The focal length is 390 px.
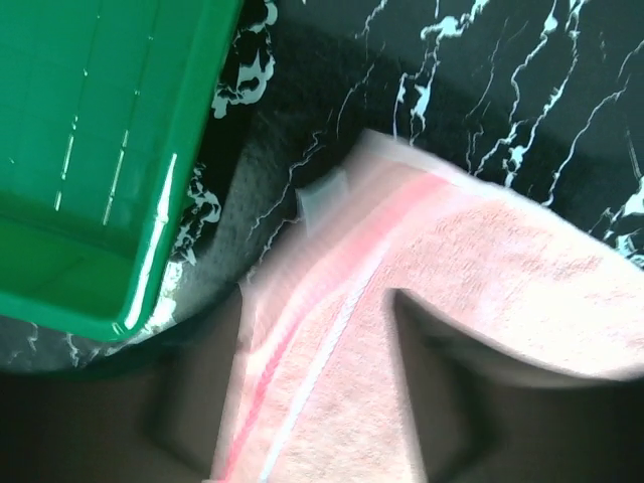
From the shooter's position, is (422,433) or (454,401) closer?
(454,401)

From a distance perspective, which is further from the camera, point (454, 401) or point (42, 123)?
point (42, 123)

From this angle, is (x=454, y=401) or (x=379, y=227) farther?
(x=379, y=227)

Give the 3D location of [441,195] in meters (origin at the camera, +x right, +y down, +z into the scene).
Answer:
(0.068, -0.029, 0.228)

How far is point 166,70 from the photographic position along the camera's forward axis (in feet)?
0.647

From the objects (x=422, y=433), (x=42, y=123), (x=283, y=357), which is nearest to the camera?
(x=422, y=433)

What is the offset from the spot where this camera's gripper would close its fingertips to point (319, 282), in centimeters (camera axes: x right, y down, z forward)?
(-0.1, 0.3, 8.7)

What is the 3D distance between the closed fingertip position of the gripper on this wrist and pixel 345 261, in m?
0.087

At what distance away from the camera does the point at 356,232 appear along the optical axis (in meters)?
0.230

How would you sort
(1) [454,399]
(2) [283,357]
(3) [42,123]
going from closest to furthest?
1. (1) [454,399]
2. (3) [42,123]
3. (2) [283,357]

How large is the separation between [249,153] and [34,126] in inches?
4.30

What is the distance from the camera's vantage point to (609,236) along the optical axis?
9.62 inches

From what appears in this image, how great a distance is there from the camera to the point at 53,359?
0.236 metres

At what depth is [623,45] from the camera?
0.215m

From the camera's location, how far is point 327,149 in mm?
217

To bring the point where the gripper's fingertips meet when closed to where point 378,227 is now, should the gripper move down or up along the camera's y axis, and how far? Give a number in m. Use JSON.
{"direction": "up", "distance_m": 0.029}

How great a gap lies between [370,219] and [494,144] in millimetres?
83

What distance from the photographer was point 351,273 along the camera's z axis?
0.237 metres

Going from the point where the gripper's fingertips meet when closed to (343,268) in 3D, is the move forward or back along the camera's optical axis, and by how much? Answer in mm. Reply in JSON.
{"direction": "forward", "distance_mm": 86}

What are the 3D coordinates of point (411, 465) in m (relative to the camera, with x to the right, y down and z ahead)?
(0.063, 0.158, 0.279)

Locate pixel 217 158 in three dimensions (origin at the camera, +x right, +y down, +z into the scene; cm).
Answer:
(-5.8, -4.7, 21.3)

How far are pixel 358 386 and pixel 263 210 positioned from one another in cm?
13.1

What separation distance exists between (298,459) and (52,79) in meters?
0.270

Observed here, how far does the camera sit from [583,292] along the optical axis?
25.2 cm

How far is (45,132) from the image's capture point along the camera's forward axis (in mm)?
200

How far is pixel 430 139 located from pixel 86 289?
19.2 cm

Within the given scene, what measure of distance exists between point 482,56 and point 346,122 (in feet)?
0.267
